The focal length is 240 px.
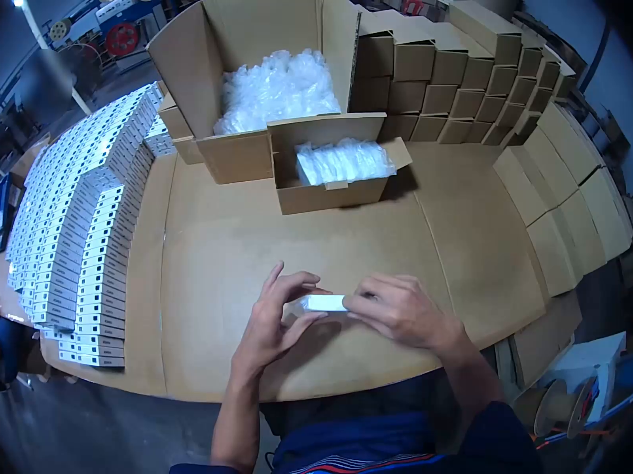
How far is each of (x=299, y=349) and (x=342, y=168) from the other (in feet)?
1.12

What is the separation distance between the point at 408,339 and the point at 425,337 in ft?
0.07

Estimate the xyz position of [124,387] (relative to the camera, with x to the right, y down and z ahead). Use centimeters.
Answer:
(-41.4, 33.2, 32.8)

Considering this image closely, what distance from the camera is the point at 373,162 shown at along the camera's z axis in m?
0.45

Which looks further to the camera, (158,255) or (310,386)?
(158,255)

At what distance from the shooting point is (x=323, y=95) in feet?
1.63

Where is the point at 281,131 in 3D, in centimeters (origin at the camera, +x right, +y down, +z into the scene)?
(-6.8, -21.5, 45.9)

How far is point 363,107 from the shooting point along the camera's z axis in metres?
0.48

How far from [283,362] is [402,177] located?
482 millimetres

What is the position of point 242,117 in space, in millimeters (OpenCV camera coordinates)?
(-164, -270, 483)

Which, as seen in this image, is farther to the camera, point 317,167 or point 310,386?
point 317,167

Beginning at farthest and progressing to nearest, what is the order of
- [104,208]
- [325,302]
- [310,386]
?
[104,208] → [310,386] → [325,302]

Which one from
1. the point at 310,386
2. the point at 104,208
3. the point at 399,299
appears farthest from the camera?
the point at 104,208

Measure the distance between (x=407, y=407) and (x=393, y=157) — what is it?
0.49m

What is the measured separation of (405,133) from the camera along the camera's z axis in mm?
576

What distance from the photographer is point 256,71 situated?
52.9 centimetres

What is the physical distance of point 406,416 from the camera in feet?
1.18

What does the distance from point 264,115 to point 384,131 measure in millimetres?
291

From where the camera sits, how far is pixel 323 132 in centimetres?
45.8

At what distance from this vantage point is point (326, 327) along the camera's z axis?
1.369 ft

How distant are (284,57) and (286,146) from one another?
281 mm

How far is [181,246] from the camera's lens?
1.582 feet

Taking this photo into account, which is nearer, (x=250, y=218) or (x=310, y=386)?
(x=310, y=386)
